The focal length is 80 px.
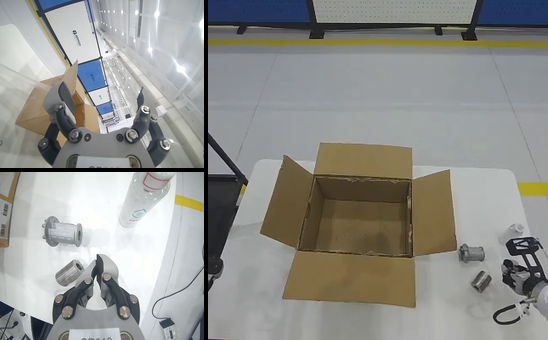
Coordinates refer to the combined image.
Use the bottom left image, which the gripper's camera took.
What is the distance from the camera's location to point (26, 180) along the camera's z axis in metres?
0.180

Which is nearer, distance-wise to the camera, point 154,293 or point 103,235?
point 103,235

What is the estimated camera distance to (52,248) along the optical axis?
193mm

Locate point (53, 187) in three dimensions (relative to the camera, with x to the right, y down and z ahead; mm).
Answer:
(-113, -171, 175)

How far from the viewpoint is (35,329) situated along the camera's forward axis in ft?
1.767

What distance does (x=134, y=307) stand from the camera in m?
0.063

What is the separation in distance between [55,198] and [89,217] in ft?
0.325

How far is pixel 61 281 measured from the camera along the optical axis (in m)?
0.158

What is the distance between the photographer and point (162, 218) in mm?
158

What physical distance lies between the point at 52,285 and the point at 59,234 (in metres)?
0.143

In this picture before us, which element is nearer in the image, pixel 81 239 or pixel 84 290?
pixel 84 290

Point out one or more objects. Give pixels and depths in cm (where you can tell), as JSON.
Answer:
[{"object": "clear bottle", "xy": [140, 202]}, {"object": "small metal cylinder", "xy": [69, 275], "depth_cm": 15.6}]

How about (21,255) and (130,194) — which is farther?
(21,255)

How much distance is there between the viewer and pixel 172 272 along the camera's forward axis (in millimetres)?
687

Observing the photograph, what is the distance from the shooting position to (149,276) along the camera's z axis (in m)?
0.174

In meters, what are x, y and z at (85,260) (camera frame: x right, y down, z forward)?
(-0.033, 0.012, 0.186)

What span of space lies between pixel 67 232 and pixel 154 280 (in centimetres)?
21.2

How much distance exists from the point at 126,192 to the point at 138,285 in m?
0.212
